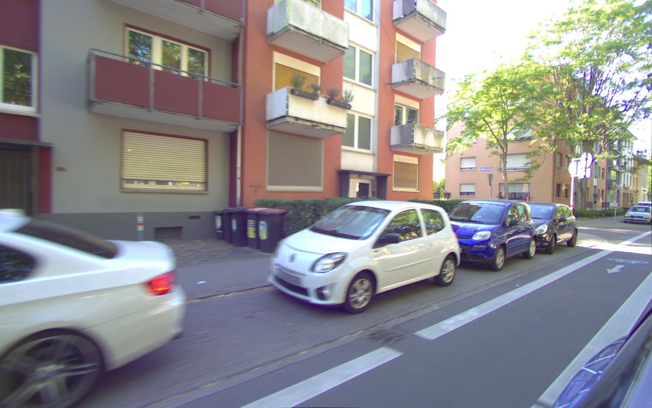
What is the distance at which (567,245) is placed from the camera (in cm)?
1145

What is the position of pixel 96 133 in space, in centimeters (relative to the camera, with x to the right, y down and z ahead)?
(-571, -162, 853)

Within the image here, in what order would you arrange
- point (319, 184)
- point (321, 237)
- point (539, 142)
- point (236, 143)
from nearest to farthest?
point (321, 237)
point (236, 143)
point (319, 184)
point (539, 142)

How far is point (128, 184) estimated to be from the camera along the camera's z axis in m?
9.17

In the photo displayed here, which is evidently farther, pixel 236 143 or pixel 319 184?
pixel 319 184

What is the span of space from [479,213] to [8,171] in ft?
38.4

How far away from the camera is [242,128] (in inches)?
420

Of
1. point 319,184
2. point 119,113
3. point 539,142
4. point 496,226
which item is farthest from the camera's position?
point 539,142

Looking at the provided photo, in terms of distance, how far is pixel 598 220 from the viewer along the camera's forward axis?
2542 centimetres

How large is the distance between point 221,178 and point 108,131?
3.25 meters

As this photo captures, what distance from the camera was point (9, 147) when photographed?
7680mm

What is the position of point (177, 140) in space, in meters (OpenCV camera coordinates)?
(-4.27, -1.68, 9.94)

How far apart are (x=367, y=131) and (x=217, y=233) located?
8201 millimetres

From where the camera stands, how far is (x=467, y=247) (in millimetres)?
7349

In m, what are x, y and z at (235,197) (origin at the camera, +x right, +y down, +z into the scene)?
(-2.70, -0.09, 10.55)

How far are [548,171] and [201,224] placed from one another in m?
33.2

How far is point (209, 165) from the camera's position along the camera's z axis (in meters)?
10.4

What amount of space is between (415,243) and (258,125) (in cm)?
732

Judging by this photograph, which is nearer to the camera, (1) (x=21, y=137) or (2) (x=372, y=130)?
(1) (x=21, y=137)

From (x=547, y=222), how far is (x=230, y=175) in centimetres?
966

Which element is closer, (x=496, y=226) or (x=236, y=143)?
(x=496, y=226)

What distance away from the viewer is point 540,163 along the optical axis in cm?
2920

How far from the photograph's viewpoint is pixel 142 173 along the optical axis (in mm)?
9361
